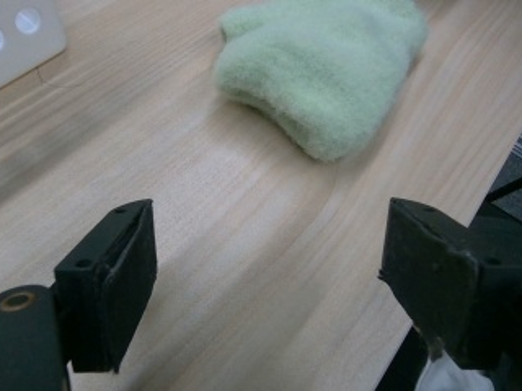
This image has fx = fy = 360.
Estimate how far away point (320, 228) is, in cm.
13.5
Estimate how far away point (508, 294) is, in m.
0.061
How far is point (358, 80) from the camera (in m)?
0.134
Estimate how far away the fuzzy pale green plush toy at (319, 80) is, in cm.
14.7
